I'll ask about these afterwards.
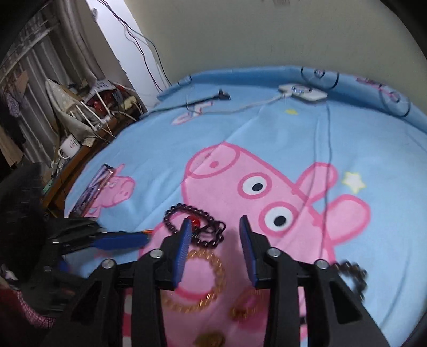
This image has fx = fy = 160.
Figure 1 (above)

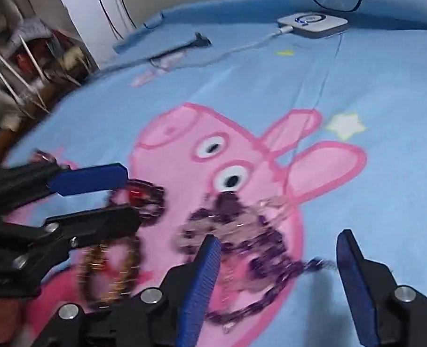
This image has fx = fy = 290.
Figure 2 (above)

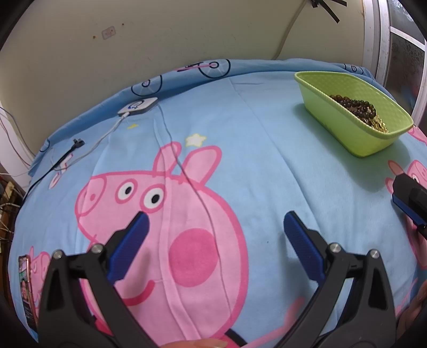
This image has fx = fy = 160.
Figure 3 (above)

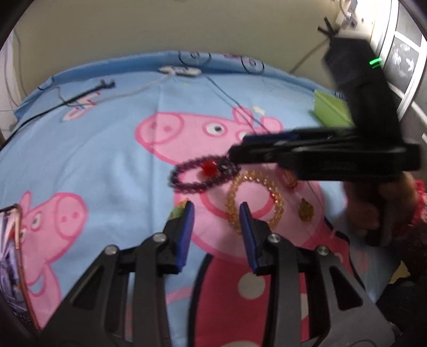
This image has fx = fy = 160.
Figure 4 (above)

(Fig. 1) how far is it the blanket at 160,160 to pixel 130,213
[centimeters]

Around 9.7 centimeters

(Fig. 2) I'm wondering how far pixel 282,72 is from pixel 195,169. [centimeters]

Around 13.5 centimeters

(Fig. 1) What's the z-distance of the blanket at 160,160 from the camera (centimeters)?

Around 25.3 centimeters

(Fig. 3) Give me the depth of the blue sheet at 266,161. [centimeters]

Around 16.5 centimeters

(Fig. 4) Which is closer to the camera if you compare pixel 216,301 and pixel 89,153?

Pixel 216,301

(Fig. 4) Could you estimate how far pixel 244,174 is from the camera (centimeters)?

Around 17.2 centimeters

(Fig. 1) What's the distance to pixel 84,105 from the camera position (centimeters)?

Around 47.8 centimeters

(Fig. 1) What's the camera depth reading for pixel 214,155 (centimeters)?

Around 21.2 centimeters

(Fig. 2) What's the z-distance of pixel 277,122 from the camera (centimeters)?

Around 22.0 centimeters

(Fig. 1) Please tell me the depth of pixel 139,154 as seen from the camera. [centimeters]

Around 29.8 centimeters

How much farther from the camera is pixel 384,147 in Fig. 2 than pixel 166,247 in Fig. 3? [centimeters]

3.5 centimeters

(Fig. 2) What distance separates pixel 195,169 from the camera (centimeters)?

Around 22.3 centimeters

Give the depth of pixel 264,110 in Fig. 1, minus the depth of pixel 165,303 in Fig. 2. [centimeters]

17.0 centimeters

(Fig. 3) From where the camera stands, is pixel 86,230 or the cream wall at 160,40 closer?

Pixel 86,230

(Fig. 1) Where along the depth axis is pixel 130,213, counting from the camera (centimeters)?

Around 20.0 centimeters

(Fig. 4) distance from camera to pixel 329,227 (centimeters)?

Around 14.5 centimeters

